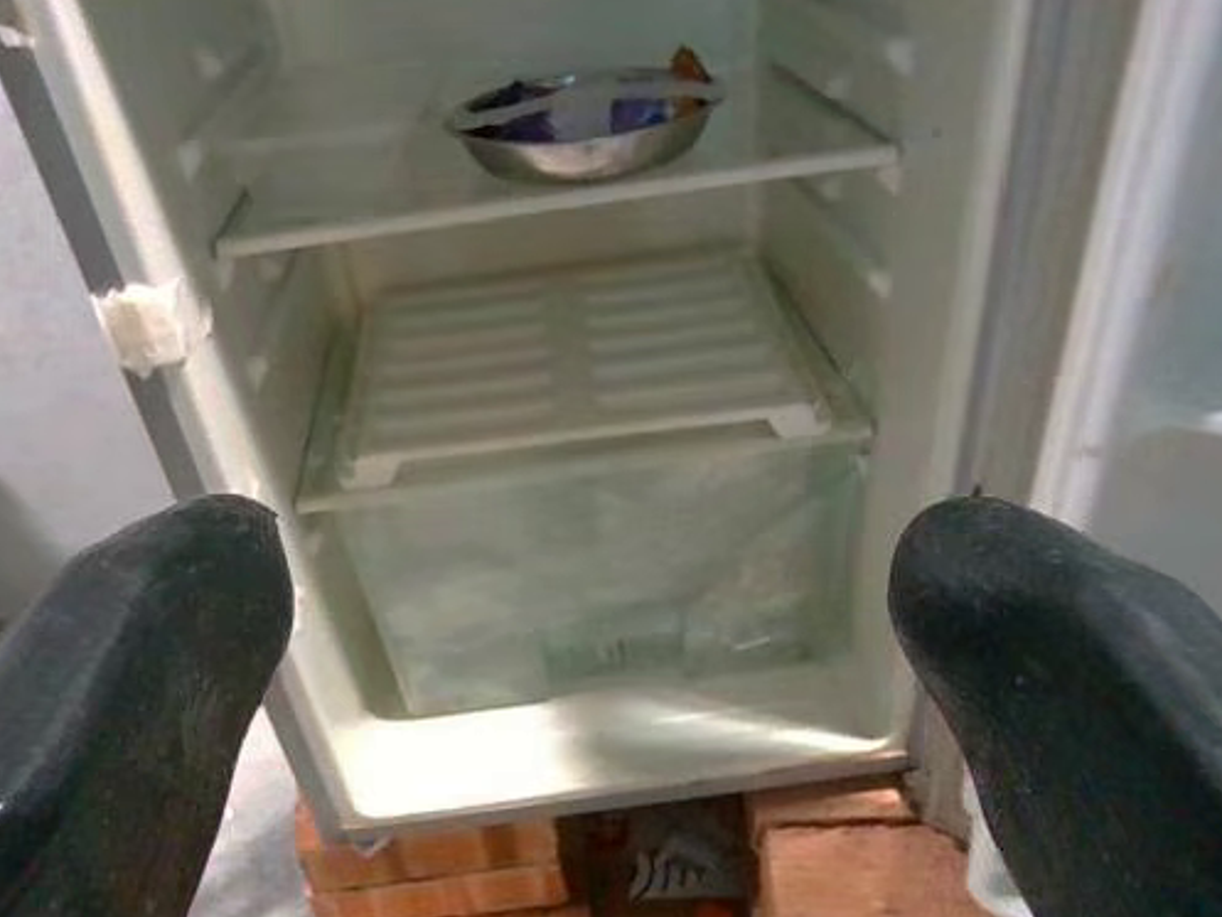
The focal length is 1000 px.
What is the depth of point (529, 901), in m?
0.83
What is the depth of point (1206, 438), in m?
0.38
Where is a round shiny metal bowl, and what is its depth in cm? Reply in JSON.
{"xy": [583, 121], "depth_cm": 55.5}
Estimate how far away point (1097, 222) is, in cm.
36.1
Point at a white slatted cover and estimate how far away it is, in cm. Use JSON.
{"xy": [583, 360], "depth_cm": 71.0}
